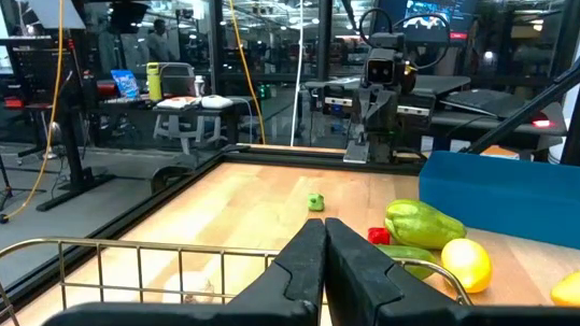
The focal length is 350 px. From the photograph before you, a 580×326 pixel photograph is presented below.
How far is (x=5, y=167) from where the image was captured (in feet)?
10.033

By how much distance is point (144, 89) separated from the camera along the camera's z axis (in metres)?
2.306

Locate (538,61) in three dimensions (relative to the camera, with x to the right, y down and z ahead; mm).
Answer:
(2077, -845, 2883)

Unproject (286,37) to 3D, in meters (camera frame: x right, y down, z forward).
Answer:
(-0.031, -1.200, 3.355)

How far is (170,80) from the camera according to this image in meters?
2.238

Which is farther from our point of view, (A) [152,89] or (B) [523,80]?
(B) [523,80]

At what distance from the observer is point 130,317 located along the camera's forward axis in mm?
35

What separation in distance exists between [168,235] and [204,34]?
3170mm

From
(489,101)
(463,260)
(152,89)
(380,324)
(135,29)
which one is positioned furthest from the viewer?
(135,29)

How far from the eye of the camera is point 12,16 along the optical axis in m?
3.098

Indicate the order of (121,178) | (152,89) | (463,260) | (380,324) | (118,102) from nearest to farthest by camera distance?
(380,324), (463,260), (118,102), (152,89), (121,178)

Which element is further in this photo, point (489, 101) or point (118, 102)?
point (118, 102)

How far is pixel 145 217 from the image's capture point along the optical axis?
540mm

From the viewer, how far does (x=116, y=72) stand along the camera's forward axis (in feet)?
6.810

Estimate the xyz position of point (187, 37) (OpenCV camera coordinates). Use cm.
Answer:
(-96.8, -119.1, 333.1)

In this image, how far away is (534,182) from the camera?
1.983ft

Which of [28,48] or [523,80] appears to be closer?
[28,48]

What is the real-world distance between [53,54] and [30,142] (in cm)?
171.1

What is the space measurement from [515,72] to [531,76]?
124 mm

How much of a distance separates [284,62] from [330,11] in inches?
90.41

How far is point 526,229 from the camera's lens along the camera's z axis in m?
0.478

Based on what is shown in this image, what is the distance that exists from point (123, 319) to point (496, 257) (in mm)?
502

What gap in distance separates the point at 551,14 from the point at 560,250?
317.9 centimetres
